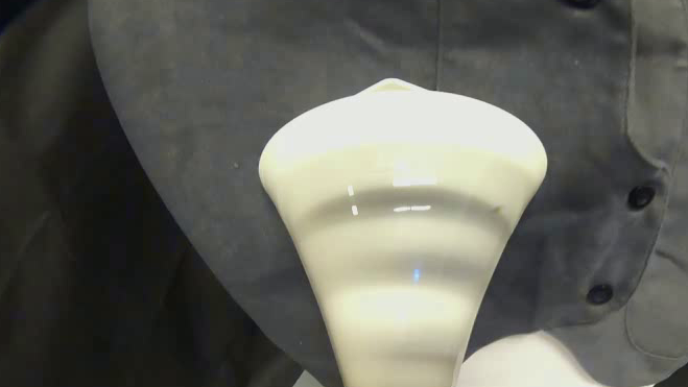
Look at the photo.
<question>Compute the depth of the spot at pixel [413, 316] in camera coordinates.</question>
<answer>105 millimeters</answer>
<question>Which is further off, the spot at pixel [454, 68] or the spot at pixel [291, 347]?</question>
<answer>the spot at pixel [291, 347]</answer>
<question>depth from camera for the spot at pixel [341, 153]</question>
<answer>117 millimeters</answer>
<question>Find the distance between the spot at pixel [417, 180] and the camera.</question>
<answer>111 millimeters</answer>
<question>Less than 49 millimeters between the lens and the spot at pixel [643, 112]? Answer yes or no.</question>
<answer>no</answer>
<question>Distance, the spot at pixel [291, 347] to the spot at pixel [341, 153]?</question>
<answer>184 millimeters</answer>
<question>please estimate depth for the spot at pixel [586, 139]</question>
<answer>111 millimeters</answer>
